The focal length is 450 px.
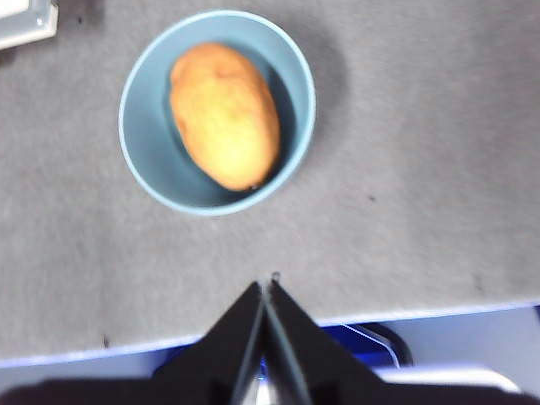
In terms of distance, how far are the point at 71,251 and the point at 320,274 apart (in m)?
0.187

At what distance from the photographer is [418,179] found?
0.922ft

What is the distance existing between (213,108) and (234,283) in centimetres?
11.8

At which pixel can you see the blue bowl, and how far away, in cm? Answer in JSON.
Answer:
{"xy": [145, 157], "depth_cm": 27.9}

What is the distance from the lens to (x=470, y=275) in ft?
0.873

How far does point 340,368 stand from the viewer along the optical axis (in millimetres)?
84

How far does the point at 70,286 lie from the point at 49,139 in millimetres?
117

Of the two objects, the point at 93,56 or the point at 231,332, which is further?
the point at 93,56

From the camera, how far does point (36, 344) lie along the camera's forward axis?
1.095 ft

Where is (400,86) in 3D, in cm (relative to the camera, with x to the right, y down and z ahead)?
(8.4, -7.5, 29.1)

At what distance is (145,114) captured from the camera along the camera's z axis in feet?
0.953

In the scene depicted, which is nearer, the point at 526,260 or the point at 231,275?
the point at 526,260

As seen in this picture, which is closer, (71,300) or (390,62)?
(390,62)

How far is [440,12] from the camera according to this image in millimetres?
291

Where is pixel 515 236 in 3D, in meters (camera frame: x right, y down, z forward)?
(0.142, 0.020, 0.263)

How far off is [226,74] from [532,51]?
185 mm

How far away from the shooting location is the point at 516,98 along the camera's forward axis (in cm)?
27.3

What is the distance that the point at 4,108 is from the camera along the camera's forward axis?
0.372 m
